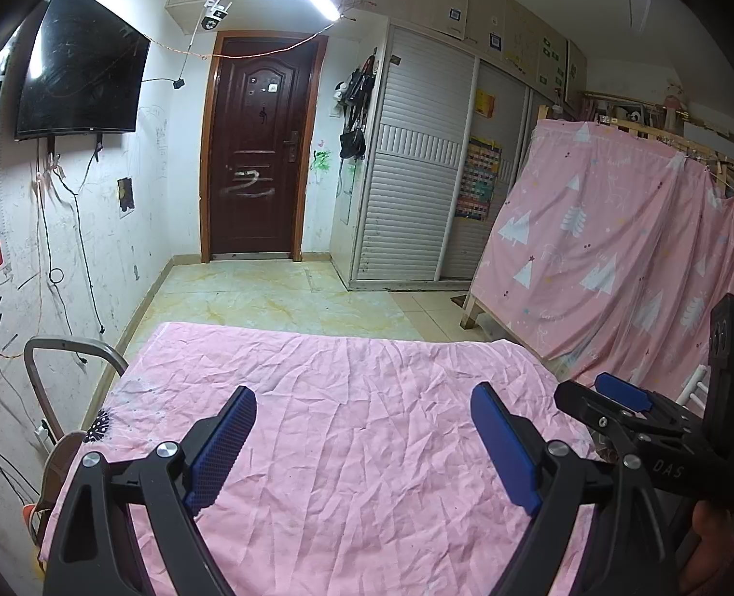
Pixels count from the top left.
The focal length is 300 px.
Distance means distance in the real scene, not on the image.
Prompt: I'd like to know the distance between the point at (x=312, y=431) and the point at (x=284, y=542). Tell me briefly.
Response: Looks like 0.116 m.

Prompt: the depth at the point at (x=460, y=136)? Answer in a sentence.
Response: Its depth is about 1.872 m.

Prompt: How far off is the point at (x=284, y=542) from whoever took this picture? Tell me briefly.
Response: 0.155 m.

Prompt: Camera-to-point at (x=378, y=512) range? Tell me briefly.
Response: About 0.191 m.

